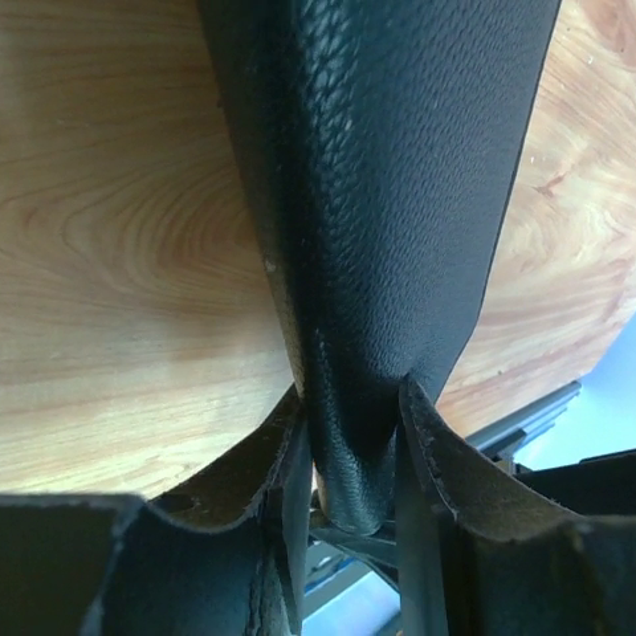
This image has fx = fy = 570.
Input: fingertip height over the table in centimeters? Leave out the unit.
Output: 3.7
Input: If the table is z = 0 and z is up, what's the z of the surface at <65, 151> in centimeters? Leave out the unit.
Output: 0.0
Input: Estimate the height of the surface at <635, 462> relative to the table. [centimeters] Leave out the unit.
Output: 9.9
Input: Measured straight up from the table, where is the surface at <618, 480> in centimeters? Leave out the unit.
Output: 9.8
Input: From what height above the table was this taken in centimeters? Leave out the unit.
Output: 9.5
